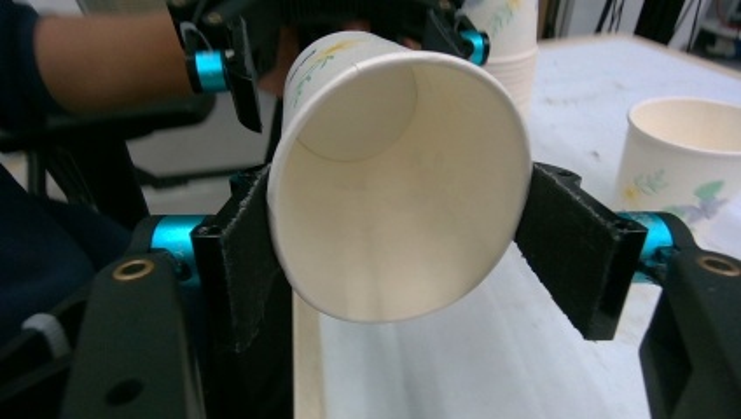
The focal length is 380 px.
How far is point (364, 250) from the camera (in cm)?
11.9
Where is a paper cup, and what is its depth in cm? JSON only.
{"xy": [399, 171], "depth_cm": 14.6}
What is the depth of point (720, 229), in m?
0.257
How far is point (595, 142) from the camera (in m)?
0.359
